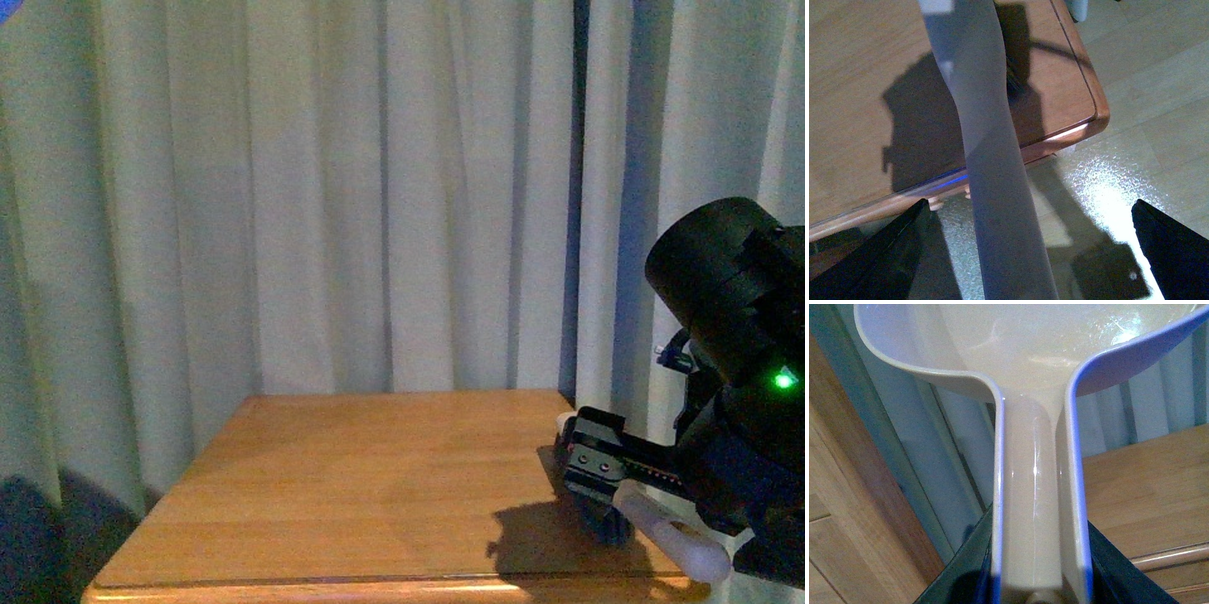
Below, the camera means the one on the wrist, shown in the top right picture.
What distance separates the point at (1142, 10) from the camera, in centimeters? It's 58.1 centimeters away.
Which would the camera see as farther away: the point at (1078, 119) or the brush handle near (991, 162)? The point at (1078, 119) is deeper.
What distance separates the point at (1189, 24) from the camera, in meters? The camera is 0.556 meters from the point at (1189, 24).
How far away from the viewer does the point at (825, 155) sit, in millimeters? It's roughly 209 millimeters from the lens.
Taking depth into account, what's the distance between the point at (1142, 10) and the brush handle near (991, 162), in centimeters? They're about 67.2 centimeters apart.
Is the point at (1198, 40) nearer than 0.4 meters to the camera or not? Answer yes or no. no
